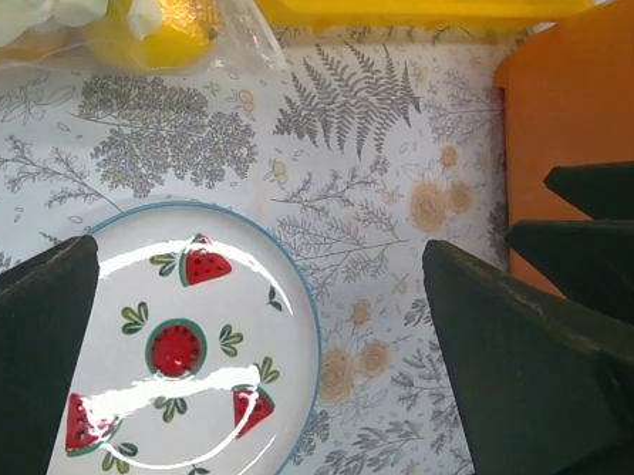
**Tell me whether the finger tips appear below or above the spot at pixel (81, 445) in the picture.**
above

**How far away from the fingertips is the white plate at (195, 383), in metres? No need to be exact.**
0.25

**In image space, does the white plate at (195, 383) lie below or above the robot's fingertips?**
below

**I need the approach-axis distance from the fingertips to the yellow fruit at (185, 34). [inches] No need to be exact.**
7

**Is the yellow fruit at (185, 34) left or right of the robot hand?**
left

